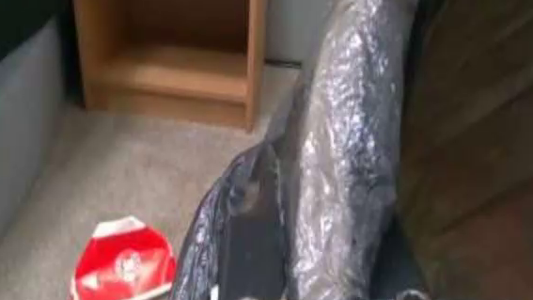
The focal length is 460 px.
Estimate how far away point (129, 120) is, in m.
1.039
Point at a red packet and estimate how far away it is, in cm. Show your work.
Pixel: (126, 265)
Edge pixels: (71, 279), (170, 248)
Span in pixels = √((170 - 71)² + (279 - 248)²) = 104 px
Actual span ≈ 14.6 cm
Distance = focal length · actual span / span in pixels = 460 · 14.6 / 104 = 64.6 cm
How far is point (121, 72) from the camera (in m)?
1.073
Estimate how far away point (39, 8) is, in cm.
83.7
